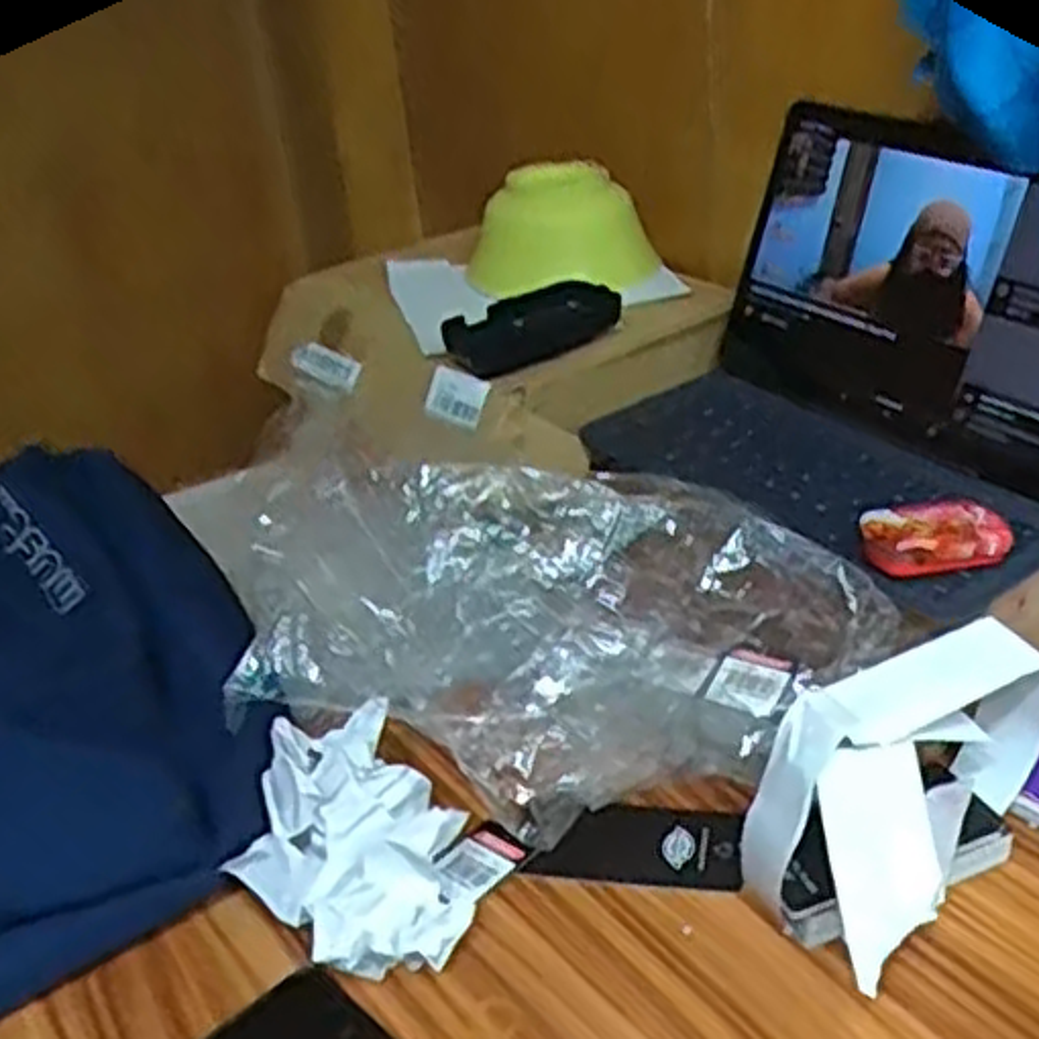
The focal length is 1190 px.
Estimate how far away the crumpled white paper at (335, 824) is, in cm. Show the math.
Edge pixels: (371, 700), (371, 979)
Real span ≈ 12.6 cm
Apparent span = 979 − 700 = 279 px
Distance from the camera = focal length × real span ÷ apparent span = 1190 × 12.6 ÷ 279 = 53.7 cm
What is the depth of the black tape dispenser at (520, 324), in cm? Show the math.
Edge pixels: (447, 356), (620, 295)
Real span ≈ 11.2 cm
Apparent span = √((620 − 447)² + (356 − 295)²) = 183 px
Distance from the camera = focal length × real span ÷ apparent span = 1190 × 11.2 ÷ 183 = 72.8 cm
